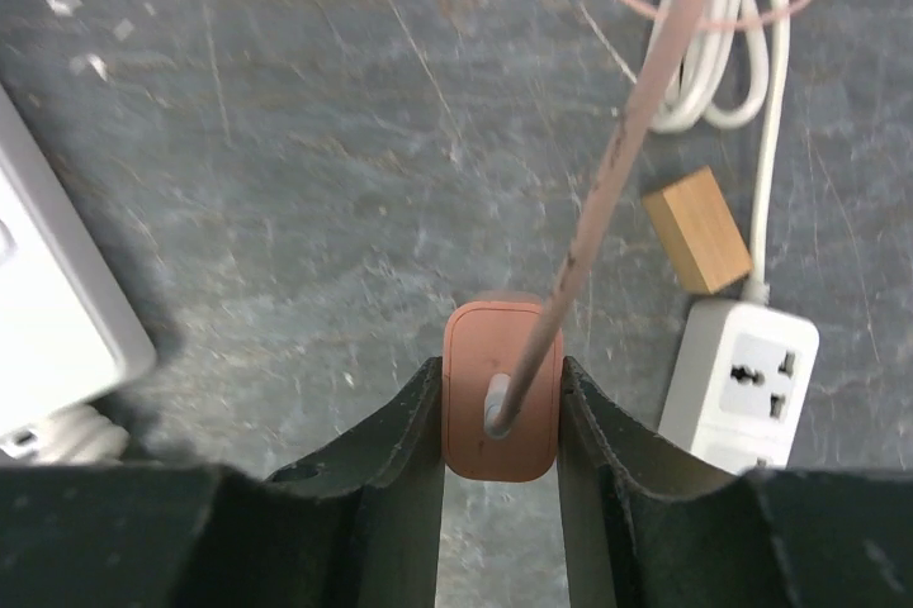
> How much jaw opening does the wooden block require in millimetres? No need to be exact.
31 mm or so.
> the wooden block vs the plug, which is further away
The wooden block is the more distant one.
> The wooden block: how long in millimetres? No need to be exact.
I'd say 52 mm.
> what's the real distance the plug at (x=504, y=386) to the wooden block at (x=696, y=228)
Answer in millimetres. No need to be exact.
About 148 mm apart.
